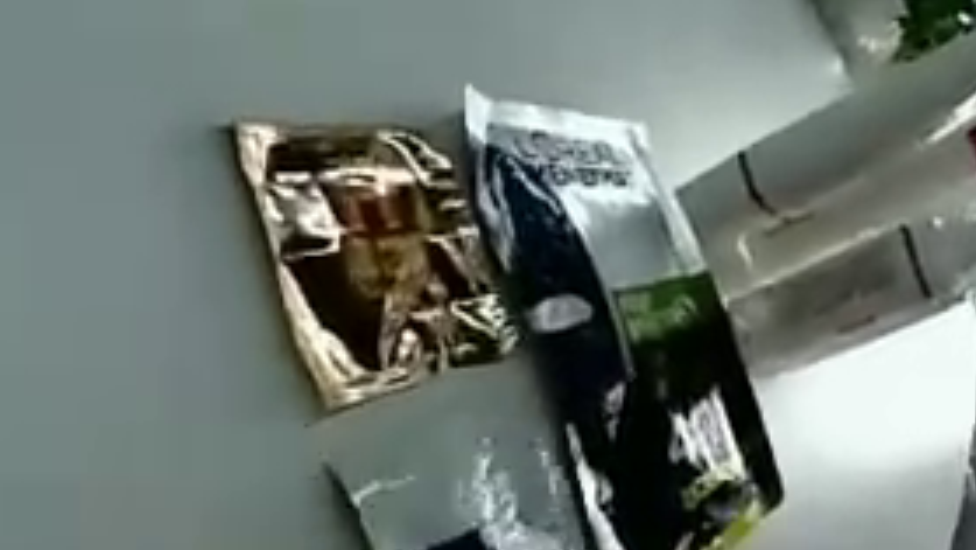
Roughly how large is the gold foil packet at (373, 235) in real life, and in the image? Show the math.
True size: about 6.0 cm
Opposite edges: (339, 129), (419, 379)
Apparent size = sqrt((419 - 339)^2 + (379 - 129)^2) = 262 px
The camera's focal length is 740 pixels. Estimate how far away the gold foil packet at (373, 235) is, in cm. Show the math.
Distance from the camera = focal length * true size / apparent size = 740 * 6.0 / 262 = 16.9 cm
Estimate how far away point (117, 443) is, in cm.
10.8
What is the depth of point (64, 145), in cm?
11.9
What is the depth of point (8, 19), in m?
0.117
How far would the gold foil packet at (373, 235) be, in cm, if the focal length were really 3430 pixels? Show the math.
Distance from the camera = focal length * true size / apparent size = 3430 * 6.0 / 262 = 78.5 cm
